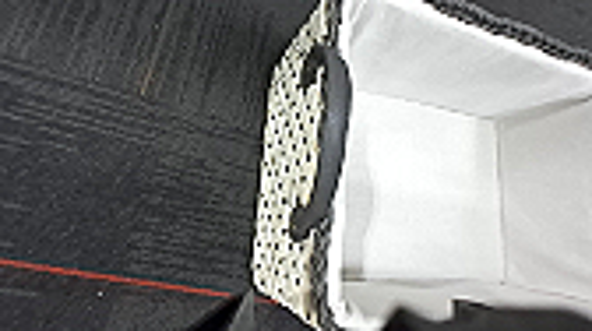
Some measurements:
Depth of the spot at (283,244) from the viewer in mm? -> 281mm
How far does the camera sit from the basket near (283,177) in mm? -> 302mm
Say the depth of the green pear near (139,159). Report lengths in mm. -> Not found
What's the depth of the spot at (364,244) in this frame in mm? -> 402mm
